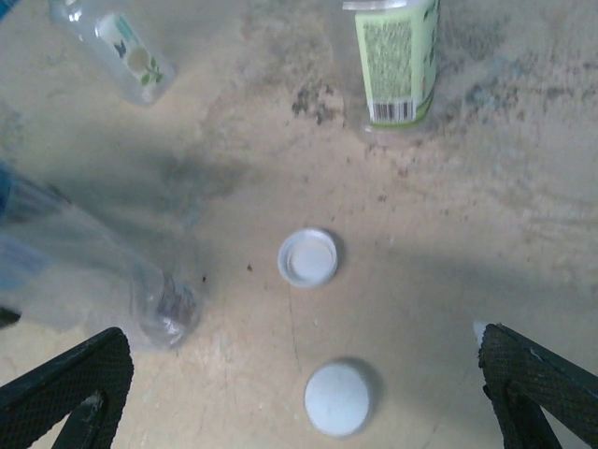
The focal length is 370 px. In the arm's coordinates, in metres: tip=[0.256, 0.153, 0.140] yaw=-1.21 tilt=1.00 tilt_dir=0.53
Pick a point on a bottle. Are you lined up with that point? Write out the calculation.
Bottle: at (115, 36)
Where the gripper would land if lowered straight down: (364, 386)
Offset right in the picture ≈ -0.190 m
Offset up in the picture ≈ 0.284 m
Picture right, in the arm's axes = (cos(yaw), sin(yaw)) = (cos(-1.21), sin(-1.21)) = (0.353, -0.936)
Picture up, in the arm's axes = (-sin(yaw), cos(yaw)) = (0.936, 0.353)
Move = offset right × picture right + offset up × picture up = -0.190 × (0.353, -0.936) + 0.284 × (0.936, 0.353) = (0.199, 0.278) m
Goal = tip + move = (0.256, 0.153) + (0.199, 0.278) = (0.455, 0.431) m
Length of the move = √(0.199² + 0.278²) = 0.342 m
Lined up (within 0.02 m)? 0.342 ≥ 0.02, so no
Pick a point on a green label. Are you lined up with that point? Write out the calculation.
Green label: at (397, 37)
Where the gripper would land if lowered straight down: (364, 386)
Offset right in the picture ≈ 0.042 m
Offset up in the picture ≈ 0.159 m
Picture right, in the arm's axes = (cos(yaw), sin(yaw)) = (cos(-1.21), sin(-1.21)) = (0.353, -0.936)
Picture up, in the arm's axes = (-sin(yaw), cos(yaw)) = (0.936, 0.353)
Move = offset right × picture right + offset up × picture up = 0.042 × (0.353, -0.936) + 0.159 × (0.936, 0.353) = (0.164, 0.017) m
Goal = tip + move = (0.256, 0.153) + (0.164, 0.017) = (0.420, 0.170) m
Length of the move = √(0.164² + 0.017²) = 0.165 m
Lined up (within 0.02 m)? 0.165 ≥ 0.02, so no
